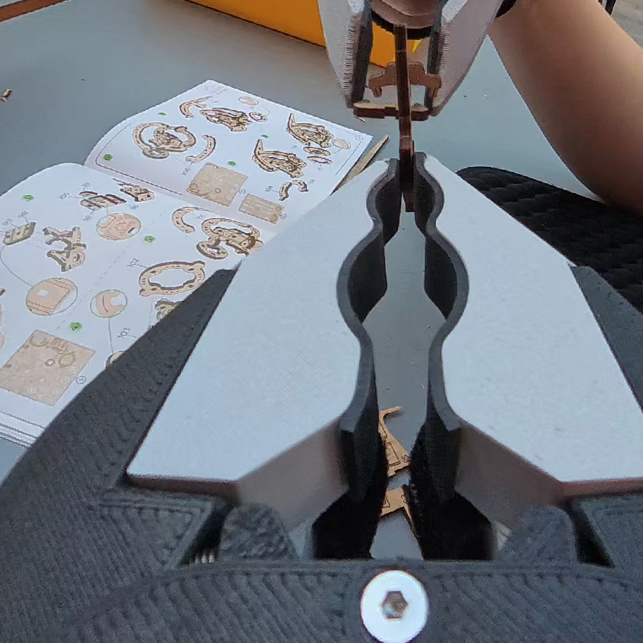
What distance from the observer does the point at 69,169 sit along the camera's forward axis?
0.331m

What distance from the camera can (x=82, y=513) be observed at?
0.234 ft

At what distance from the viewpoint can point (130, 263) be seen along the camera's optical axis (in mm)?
291

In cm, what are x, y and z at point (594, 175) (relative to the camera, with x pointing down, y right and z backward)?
(-10.8, 20.0, -37.7)

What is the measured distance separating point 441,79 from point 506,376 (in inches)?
4.21

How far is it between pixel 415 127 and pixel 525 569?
0.449 metres

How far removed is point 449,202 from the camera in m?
0.108

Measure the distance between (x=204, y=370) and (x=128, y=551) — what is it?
0.024 m

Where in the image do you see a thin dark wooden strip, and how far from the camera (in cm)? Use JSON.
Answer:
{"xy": [403, 136], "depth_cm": 13.8}

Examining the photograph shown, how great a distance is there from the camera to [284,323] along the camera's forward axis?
89 mm

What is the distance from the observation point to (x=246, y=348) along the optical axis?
0.086 metres

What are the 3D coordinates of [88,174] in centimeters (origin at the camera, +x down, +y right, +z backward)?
(-8.7, -12.7, -33.1)

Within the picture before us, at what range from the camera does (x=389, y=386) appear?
28.2 cm

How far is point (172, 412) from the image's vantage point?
0.261 feet
